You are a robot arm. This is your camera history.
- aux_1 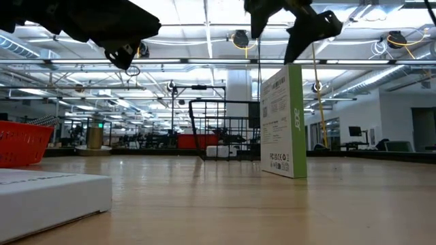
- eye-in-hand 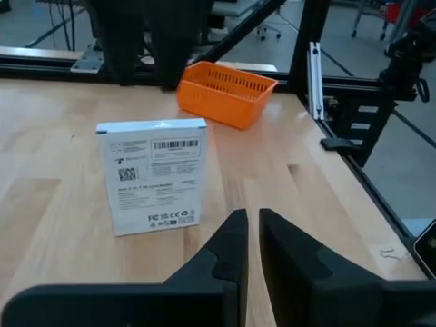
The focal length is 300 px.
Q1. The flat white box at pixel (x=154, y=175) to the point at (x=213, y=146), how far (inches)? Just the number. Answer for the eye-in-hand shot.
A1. 7.0

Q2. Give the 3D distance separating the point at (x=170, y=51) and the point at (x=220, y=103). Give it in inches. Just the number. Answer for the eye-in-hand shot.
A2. 11.3

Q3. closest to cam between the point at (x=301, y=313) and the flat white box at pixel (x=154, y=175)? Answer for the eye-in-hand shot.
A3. point at (x=301, y=313)

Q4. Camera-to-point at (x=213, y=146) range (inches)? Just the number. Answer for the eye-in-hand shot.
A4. 16.7

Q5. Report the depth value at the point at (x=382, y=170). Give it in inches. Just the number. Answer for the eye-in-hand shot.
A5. 73.5

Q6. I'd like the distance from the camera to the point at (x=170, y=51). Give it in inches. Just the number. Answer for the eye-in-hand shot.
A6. 6.8

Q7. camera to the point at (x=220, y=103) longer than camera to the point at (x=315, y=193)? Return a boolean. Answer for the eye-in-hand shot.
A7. true

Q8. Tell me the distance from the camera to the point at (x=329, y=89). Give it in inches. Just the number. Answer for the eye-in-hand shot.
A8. 24.3

